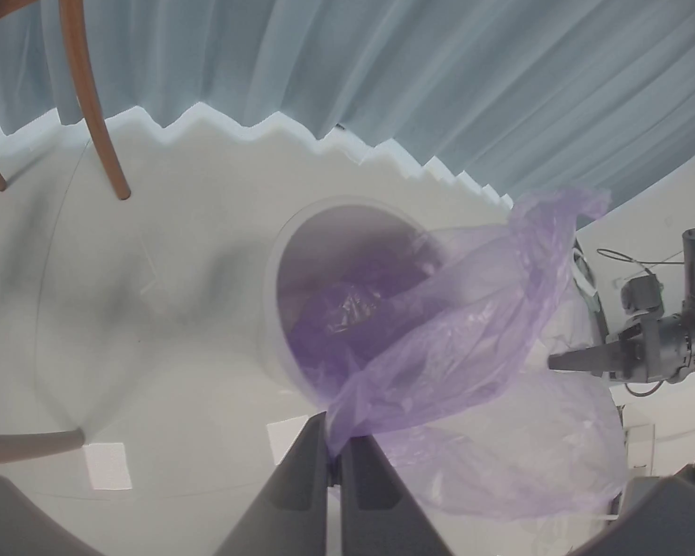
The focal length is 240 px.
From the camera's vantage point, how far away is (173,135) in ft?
1.437

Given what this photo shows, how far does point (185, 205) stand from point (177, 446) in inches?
16.38

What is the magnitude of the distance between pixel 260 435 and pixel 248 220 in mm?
389

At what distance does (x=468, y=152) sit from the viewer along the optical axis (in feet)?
2.682

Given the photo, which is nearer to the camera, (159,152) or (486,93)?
(159,152)

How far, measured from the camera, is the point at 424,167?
2.854 feet

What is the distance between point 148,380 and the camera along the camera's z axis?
270mm

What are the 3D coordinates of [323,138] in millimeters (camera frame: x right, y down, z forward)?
(-61, -376, 602)

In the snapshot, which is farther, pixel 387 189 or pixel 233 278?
pixel 387 189

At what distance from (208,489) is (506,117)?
1212mm

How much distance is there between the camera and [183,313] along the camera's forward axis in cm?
33.4

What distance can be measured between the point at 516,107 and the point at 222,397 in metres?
1.111

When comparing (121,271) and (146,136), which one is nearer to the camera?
(121,271)

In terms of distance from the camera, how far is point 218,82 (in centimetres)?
42.8

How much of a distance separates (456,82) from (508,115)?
0.816 feet

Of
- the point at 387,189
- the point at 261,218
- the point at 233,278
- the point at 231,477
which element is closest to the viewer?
the point at 231,477

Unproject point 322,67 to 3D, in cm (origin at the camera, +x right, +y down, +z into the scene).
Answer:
(-5.0, -48.5, 45.6)

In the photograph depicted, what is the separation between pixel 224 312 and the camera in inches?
14.47

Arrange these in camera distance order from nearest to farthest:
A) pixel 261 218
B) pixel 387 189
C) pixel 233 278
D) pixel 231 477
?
pixel 231 477 < pixel 233 278 < pixel 261 218 < pixel 387 189

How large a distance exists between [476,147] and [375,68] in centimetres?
49.0

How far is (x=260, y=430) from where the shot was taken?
1.053 ft

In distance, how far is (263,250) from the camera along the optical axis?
44.4 centimetres

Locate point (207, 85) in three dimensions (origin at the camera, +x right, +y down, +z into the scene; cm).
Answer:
(-32.6, -46.9, 43.8)
